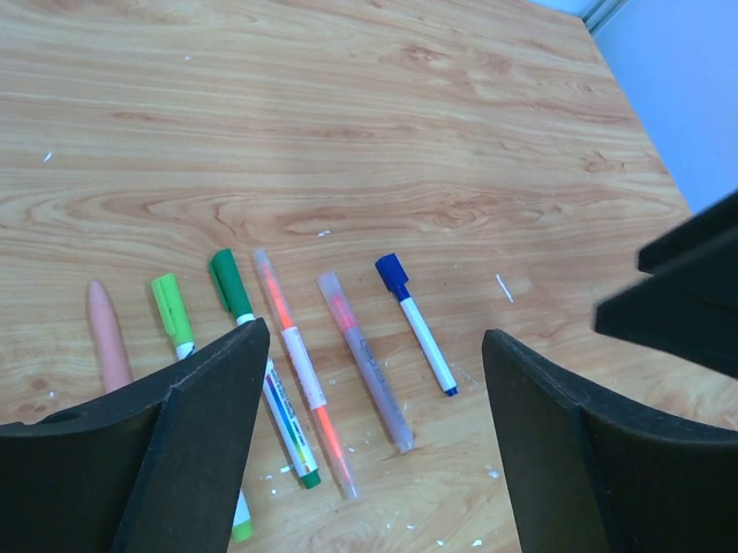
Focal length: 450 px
- fingertips to the small blue pen cap (centimeters): 16.5
